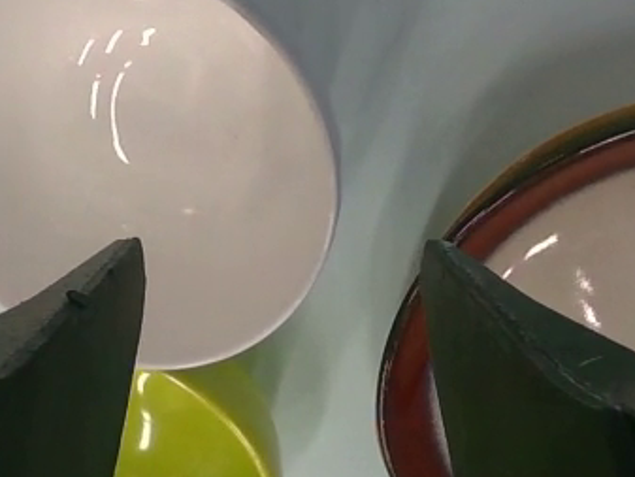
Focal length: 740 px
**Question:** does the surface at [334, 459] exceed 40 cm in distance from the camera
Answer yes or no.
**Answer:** No

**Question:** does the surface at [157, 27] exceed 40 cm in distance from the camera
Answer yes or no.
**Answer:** No

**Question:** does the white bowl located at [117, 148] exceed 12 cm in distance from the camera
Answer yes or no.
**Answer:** Yes

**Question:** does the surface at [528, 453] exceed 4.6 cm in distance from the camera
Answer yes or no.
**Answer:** Yes

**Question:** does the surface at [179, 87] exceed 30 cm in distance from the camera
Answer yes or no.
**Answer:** No

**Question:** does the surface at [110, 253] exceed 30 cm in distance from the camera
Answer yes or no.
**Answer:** No

